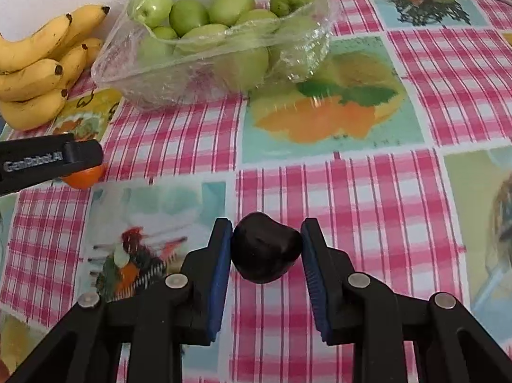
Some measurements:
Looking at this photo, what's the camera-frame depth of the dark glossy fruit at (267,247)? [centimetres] 11.0 centimetres
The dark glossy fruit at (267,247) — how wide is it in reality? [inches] 1.1 inches
